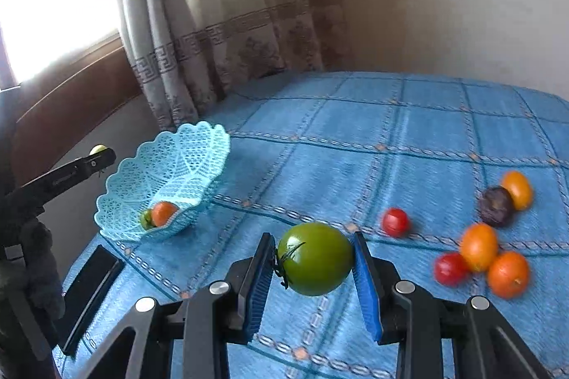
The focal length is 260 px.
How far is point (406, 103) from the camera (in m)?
0.40
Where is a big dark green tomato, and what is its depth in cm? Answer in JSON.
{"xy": [315, 259], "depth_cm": 9.9}
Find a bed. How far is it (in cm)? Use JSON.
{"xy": [397, 133], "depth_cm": 33.7}
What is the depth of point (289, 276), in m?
0.10
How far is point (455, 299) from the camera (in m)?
0.17
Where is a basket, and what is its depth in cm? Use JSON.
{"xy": [182, 158], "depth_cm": 36.1}
